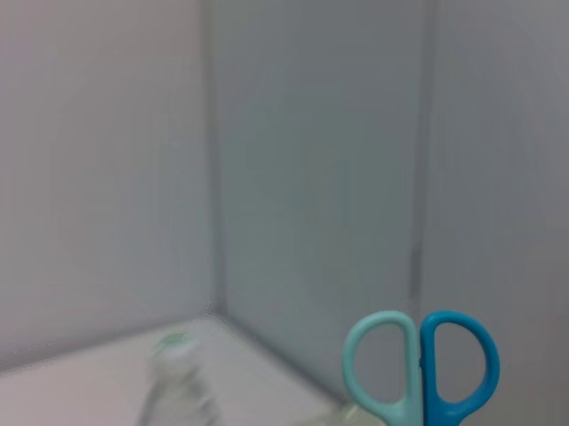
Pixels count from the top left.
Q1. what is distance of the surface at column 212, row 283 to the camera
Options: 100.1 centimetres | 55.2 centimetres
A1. 100.1 centimetres

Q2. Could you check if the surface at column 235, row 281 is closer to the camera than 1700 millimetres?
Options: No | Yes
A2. Yes

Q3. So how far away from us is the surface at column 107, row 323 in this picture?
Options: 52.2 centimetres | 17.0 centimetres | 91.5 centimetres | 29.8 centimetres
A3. 91.5 centimetres

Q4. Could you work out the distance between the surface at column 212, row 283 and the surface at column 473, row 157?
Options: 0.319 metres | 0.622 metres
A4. 0.622 metres

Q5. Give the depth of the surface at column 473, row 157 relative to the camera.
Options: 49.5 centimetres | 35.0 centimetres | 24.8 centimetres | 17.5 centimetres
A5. 49.5 centimetres

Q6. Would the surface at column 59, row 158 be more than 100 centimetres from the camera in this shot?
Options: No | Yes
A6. No

